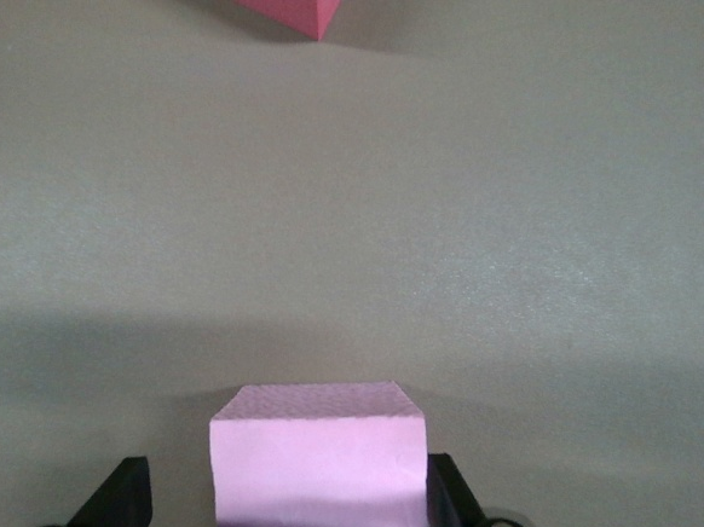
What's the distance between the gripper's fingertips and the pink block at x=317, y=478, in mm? About 45 mm from the pink block at x=317, y=478.
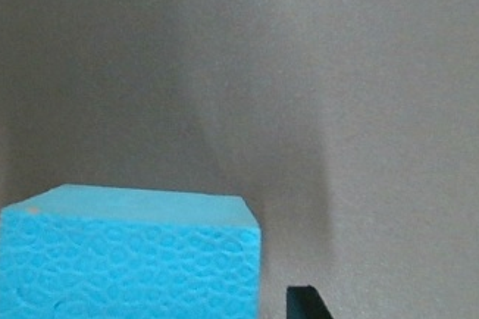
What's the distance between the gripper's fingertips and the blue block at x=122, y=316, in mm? About 43 mm from the blue block at x=122, y=316.
